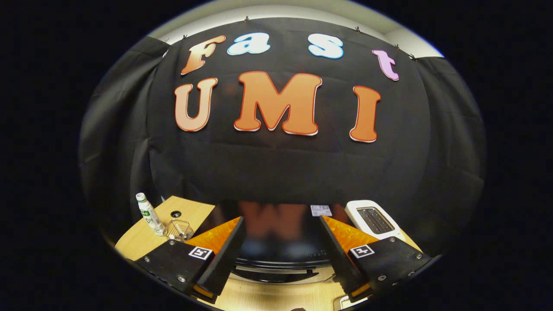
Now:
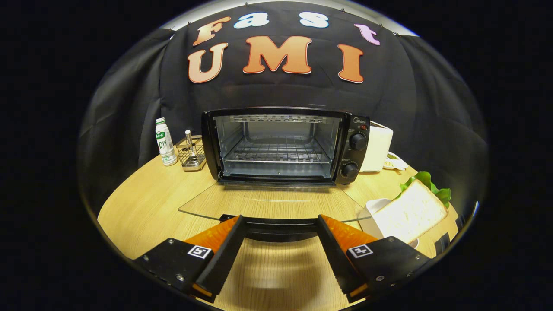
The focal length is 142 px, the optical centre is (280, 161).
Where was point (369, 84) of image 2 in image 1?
[382, 140]
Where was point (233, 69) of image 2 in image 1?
[224, 120]
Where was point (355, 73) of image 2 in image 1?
[369, 129]
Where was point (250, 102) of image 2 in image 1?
[242, 166]
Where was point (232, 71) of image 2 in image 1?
[222, 121]
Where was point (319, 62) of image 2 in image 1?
[327, 115]
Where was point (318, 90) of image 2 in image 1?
[323, 156]
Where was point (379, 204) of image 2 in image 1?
out of view
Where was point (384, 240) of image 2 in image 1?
on the gripper
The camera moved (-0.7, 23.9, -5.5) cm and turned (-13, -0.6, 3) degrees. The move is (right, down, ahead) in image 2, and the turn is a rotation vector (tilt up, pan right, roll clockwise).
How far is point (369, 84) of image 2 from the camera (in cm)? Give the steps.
In image 1: (382, 140)
Lens distortion: too large to triangulate
Depth by eye ≈ 54.9 cm
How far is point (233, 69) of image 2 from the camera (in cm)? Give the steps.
In image 1: (224, 120)
Lens distortion: too large to triangulate
Depth by eye ≈ 54.0 cm
